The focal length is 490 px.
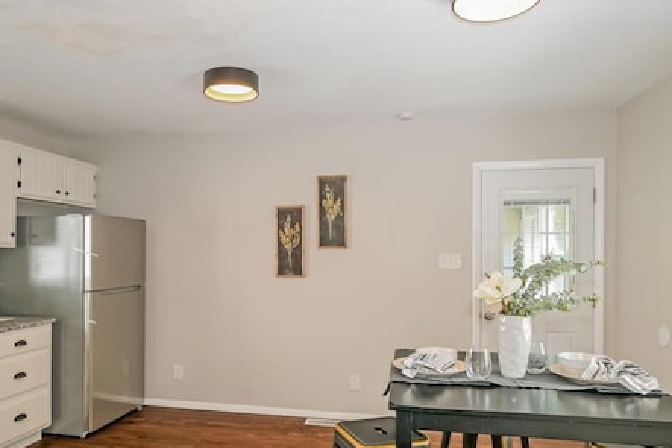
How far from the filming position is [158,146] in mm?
4317

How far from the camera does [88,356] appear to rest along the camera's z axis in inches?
137

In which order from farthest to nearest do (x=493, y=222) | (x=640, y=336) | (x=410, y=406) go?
(x=493, y=222)
(x=640, y=336)
(x=410, y=406)

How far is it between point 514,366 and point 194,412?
2.97 meters

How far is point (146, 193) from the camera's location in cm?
431

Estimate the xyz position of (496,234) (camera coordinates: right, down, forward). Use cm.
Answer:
(124, 9, 389)

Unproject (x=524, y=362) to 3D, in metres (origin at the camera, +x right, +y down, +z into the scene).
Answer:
(0.76, 0.57, 2.03)

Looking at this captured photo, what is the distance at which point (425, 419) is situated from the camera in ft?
5.62

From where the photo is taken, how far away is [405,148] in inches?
158

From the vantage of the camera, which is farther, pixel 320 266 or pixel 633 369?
pixel 320 266

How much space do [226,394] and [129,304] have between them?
1.12m

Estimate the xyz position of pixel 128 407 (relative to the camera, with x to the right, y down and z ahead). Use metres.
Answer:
(-1.71, 1.51, 3.89)

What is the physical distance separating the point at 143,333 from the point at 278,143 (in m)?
2.02

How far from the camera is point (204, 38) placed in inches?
94.6

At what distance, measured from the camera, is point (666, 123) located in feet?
10.0

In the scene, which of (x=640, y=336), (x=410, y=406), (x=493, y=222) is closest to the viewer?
(x=410, y=406)

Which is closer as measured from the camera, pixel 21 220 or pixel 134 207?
pixel 21 220

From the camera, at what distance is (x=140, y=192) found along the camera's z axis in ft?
14.2

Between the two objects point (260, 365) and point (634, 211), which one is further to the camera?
point (260, 365)

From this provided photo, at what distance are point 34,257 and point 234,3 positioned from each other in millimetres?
2617

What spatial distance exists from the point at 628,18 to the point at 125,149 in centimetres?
382

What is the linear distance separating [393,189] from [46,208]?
2950 millimetres

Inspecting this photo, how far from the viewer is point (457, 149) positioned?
13.0 feet
